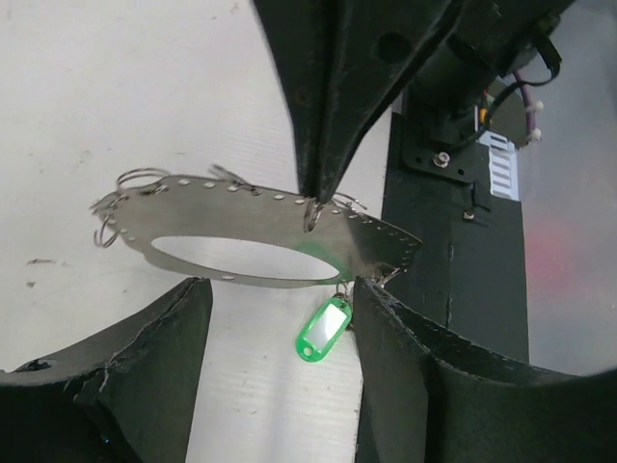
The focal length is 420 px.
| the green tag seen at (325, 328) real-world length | 5 cm. |
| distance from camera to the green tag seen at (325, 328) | 30 cm. |
